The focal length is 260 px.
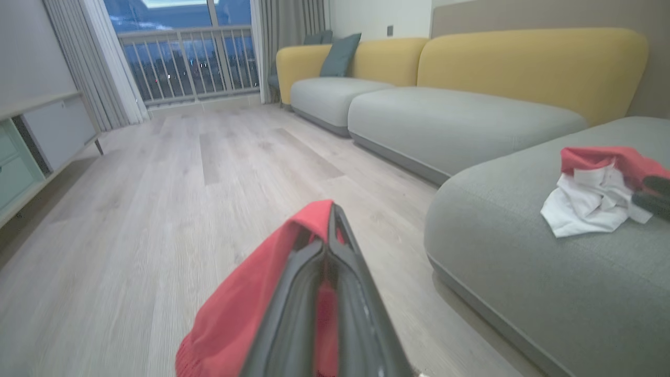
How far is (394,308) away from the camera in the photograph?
2.326ft

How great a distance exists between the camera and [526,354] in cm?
54.0

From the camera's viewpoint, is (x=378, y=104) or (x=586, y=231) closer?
(x=586, y=231)

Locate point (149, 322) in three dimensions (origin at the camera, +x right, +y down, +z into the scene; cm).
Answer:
(-52.0, 40.4, 71.2)

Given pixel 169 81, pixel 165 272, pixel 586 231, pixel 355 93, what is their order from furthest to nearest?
pixel 169 81 → pixel 355 93 → pixel 165 272 → pixel 586 231

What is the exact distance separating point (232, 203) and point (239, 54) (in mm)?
3292

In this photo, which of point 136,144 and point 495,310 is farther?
point 136,144

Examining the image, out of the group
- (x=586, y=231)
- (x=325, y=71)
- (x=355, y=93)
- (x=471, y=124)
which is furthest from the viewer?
(x=325, y=71)

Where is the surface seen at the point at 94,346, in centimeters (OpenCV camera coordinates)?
(-63.9, 44.5, 65.1)

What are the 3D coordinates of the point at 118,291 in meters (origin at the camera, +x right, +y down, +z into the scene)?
(-0.701, 0.363, 0.813)

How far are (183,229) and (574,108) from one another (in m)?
1.853

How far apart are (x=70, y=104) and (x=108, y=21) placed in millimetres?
1664

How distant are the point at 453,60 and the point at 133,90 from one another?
348.1 centimetres

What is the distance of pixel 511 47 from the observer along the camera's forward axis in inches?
52.73

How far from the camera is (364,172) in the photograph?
1.485 meters

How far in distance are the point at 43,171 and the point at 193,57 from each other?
2.764 meters

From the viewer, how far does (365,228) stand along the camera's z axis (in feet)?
3.388

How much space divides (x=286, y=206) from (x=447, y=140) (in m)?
0.791

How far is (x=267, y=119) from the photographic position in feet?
9.343

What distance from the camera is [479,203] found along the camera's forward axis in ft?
1.823

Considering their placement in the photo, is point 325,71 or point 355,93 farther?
point 325,71

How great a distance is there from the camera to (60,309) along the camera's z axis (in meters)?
0.758

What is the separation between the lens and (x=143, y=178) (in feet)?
5.317
